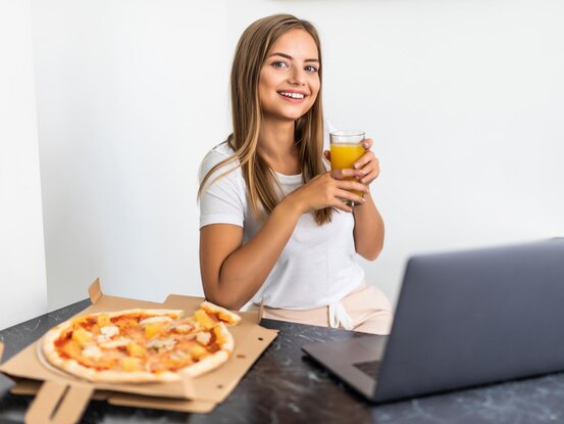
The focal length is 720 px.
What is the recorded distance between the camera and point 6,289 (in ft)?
5.13

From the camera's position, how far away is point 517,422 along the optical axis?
0.99 meters

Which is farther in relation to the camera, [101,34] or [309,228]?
[101,34]

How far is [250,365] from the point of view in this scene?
117 cm

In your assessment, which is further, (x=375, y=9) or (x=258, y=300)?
(x=375, y=9)

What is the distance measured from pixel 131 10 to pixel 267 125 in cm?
96

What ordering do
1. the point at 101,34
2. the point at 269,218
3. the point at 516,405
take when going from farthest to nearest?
the point at 101,34 → the point at 269,218 → the point at 516,405

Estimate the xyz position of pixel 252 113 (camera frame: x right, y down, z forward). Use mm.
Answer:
(-73, -240, 1758)

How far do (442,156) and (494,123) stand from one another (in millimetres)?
210

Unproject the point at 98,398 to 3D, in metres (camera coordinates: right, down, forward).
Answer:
(-0.27, 0.27, 1.05)

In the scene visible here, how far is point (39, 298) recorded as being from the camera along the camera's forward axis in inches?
64.9

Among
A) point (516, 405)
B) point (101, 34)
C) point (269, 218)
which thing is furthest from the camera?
point (101, 34)

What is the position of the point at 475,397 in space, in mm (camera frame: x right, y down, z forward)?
(285, 273, 1062)

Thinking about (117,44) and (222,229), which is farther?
(117,44)

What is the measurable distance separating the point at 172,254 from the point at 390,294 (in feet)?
2.80

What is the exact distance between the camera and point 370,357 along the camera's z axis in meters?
1.20

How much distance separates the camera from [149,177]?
104 inches

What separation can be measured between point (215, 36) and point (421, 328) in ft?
6.79

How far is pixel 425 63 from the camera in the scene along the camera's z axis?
2.53 metres

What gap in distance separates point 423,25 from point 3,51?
1503mm

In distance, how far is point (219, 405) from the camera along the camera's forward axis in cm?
105

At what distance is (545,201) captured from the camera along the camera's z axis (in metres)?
2.46

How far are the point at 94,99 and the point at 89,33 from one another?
0.70 ft
